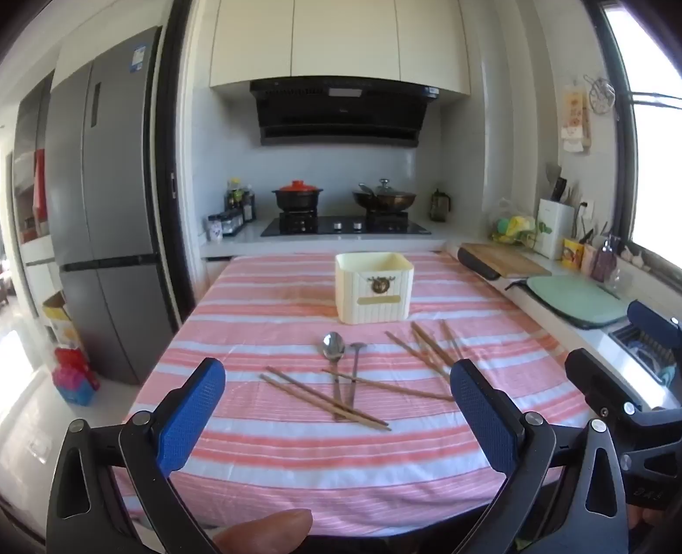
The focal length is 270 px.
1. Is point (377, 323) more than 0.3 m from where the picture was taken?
yep
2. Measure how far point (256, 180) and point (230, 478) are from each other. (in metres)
That's roughly 1.504 m.
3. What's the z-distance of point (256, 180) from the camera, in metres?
Estimated at 1.452 m.
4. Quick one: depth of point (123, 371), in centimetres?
About 112.4 cm from the camera.
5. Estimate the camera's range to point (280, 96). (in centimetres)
I'd say 107.4 cm.
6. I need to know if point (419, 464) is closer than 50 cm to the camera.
yep
